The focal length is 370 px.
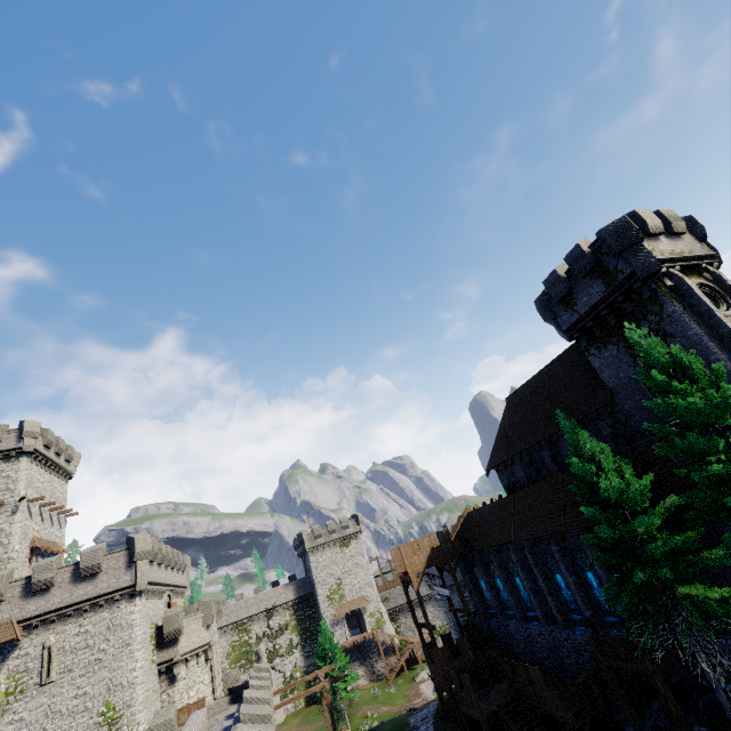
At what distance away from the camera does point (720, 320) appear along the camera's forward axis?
1847cm

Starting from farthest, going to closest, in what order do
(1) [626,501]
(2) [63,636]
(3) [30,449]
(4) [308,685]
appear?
(4) [308,685] > (3) [30,449] > (2) [63,636] > (1) [626,501]

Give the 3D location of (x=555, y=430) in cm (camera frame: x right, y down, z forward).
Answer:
(1411, 479, 2711)

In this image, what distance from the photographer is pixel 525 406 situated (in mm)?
32312

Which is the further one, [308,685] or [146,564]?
[308,685]

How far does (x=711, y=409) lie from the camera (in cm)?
1361

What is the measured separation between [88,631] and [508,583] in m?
32.8

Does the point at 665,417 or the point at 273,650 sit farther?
the point at 273,650

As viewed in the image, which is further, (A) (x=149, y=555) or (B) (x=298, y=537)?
(B) (x=298, y=537)

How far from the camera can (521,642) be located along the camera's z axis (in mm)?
29531

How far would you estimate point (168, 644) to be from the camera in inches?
1213

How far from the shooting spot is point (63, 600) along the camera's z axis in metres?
27.3

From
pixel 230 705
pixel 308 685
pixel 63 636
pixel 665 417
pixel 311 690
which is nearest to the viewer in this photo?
pixel 665 417

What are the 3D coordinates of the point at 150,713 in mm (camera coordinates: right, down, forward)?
(-15730, 25410, 26703)

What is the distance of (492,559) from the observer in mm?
31781

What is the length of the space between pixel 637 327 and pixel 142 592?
131 feet

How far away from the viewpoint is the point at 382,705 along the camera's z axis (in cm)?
4491

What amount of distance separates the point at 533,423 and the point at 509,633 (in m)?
17.9

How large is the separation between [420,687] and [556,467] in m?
40.0

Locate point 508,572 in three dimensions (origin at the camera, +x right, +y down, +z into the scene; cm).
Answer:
(1205, 1742, 3072)

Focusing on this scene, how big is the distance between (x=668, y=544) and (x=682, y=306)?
12.2m

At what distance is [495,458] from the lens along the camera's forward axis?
1358 inches

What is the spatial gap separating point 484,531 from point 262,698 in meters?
22.3
